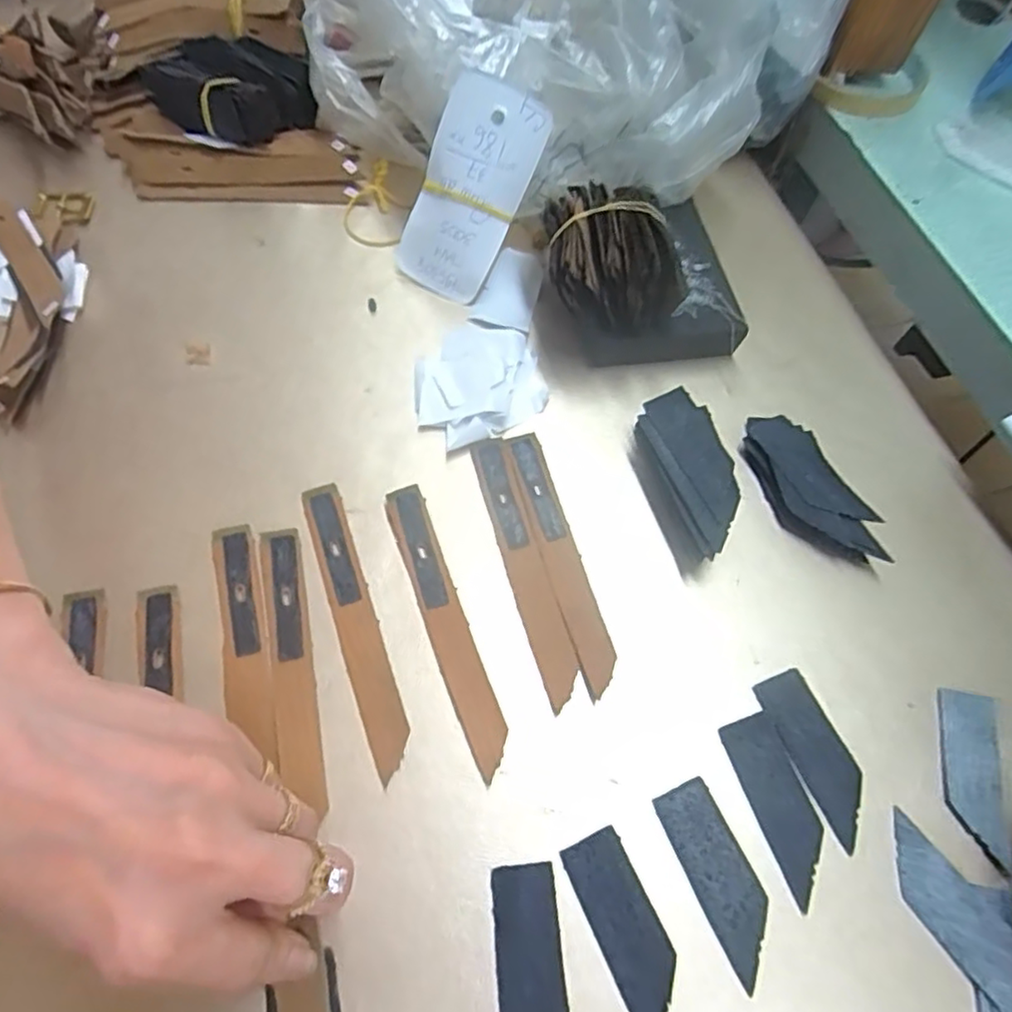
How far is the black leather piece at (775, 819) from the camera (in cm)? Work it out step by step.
Opposite edges: (721, 727), (808, 909)
True size: about 7.7 cm
Size in the image = sqrt((808 - 721)^2 + (909 - 727)^2) = 202 px
Focal length: about 670 px
Distance = focal length * true size / size in the image = 670 * 7.7 / 202 = 25.5 cm
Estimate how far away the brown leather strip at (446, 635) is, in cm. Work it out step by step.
Opposite edges: (396, 489), (498, 768)
True size: about 12.5 cm
Size in the image = sqrt((498 - 396)^2 + (768 - 489)^2) = 297 px
Distance = focal length * true size / size in the image = 670 * 12.5 / 297 = 28.2 cm
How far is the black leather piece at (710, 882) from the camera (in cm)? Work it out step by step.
Opposite edges: (659, 796), (754, 990)
True size: about 7.8 cm
Size in the image = sqrt((754 - 659)^2 + (990 - 796)^2) = 216 px
Distance = focal length * true size / size in the image = 670 * 7.8 / 216 = 24.2 cm
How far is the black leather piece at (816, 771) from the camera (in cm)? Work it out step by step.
Opposite edges: (756, 684), (854, 848)
True size: about 7.6 cm
Size in the image = sqrt((854 - 756)^2 + (848 - 684)^2) = 191 px
Distance = focal length * true size / size in the image = 670 * 7.6 / 191 = 26.7 cm
